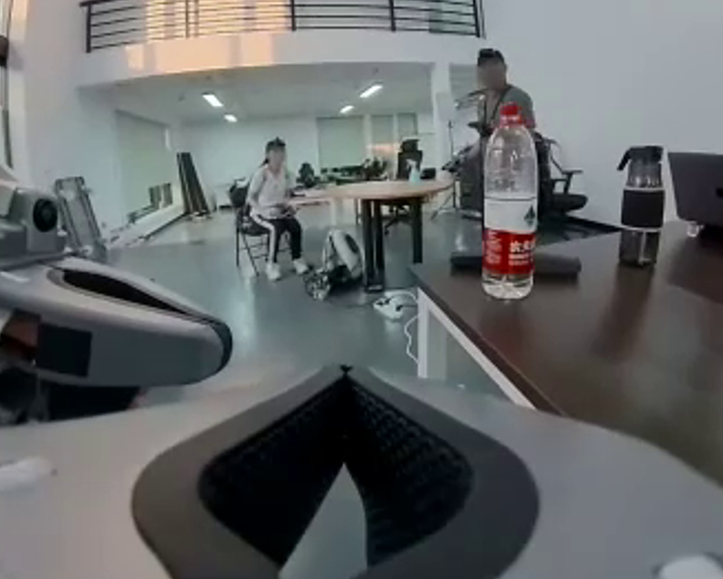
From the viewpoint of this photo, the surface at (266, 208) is nine feet away.
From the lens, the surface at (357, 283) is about nine feet away.
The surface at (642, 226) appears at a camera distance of two feet.
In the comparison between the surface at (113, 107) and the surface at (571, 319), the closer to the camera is the surface at (571, 319).
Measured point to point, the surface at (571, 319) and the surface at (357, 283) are eight feet apart.
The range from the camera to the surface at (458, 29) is fifteen feet.
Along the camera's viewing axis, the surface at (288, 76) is fifteen feet out.
